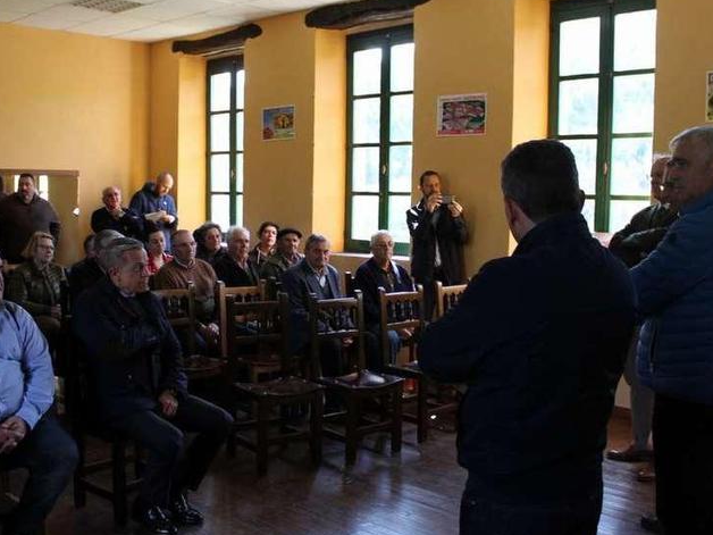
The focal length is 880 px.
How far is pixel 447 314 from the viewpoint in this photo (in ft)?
5.49

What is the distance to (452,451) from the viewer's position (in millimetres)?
4640

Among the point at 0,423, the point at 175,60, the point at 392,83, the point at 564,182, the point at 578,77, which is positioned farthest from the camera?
the point at 175,60

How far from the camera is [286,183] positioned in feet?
25.5

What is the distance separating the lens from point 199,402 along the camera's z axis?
12.2ft

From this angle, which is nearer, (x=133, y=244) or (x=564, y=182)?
(x=564, y=182)

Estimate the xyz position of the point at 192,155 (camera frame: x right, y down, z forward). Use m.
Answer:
(-1.70, -1.17, 9.03)

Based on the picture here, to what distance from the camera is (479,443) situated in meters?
1.70

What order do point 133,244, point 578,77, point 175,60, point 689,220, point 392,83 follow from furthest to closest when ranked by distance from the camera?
1. point 175,60
2. point 392,83
3. point 578,77
4. point 133,244
5. point 689,220

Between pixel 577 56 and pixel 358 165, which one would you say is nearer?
pixel 577 56

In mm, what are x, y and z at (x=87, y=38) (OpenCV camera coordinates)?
(-2667, -2279, 8606)

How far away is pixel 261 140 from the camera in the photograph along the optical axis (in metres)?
7.99

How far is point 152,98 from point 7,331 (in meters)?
6.49

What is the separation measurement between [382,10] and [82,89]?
3459 mm

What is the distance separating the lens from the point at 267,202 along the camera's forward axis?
799 cm

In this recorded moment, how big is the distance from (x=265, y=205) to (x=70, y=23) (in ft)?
8.14

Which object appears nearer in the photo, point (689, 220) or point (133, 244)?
point (689, 220)

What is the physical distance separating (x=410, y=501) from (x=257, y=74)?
5.09 meters

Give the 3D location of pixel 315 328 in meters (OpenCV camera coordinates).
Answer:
(-0.22, 0.32, 4.60)

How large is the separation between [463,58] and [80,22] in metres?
3.79

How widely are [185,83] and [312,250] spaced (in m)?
4.20

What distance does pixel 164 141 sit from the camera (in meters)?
9.07

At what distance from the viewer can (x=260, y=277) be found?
5.92 meters
